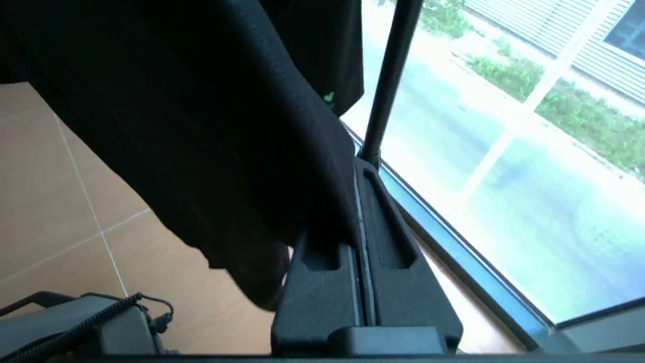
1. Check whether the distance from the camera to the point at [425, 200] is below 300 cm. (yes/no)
Yes.
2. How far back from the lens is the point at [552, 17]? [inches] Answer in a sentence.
The estimated depth of the point at [552, 17] from the camera is 22.8 in.
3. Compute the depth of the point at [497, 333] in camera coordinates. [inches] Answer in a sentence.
From where the picture was taken, the point at [497, 333] is about 41.6 in away.
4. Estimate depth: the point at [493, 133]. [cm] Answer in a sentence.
In this image, the depth of the point at [493, 133] is roughly 83.2 cm.
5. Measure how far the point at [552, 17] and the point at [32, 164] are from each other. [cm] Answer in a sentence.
Measured in 3D, the distance from the point at [552, 17] to the point at [32, 164] is 171.1 cm.
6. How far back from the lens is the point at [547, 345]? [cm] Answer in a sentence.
The point at [547, 345] appears at a camera distance of 95.7 cm.
